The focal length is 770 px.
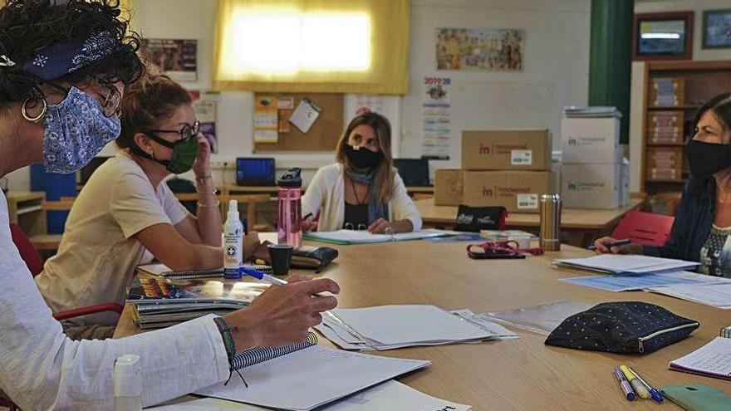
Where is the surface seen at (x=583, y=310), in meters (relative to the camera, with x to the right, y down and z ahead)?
(0.46, 0.22, 1.63)

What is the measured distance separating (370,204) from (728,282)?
1.93m

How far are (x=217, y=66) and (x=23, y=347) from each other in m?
5.98

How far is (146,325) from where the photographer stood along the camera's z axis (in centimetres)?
143

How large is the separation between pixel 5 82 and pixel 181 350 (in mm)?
454

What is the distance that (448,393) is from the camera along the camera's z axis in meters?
1.12

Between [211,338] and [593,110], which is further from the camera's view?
[593,110]

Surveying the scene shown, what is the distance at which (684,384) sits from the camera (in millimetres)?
1186

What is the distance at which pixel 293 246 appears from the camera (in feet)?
7.98

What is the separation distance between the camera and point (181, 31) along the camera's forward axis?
6.79m

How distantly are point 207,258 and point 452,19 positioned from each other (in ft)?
18.0

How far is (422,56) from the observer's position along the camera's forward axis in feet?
23.2

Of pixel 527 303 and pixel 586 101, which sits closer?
pixel 527 303

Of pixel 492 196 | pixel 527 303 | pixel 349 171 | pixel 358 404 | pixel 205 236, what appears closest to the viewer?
pixel 358 404

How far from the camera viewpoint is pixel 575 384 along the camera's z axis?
1.18 meters

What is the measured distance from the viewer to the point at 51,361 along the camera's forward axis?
3.30ft

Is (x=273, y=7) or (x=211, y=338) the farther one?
(x=273, y=7)

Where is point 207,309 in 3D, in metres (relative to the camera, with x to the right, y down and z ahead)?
(-0.30, 0.19, 1.44)

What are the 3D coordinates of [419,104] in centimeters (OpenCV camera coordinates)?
(49, -93, 705)

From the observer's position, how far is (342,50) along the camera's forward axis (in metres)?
6.93

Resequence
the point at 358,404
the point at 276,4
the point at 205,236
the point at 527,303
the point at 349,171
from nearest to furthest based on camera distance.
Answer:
the point at 358,404 → the point at 527,303 → the point at 205,236 → the point at 349,171 → the point at 276,4

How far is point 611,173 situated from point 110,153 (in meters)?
4.30

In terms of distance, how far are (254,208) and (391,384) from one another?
5214 millimetres
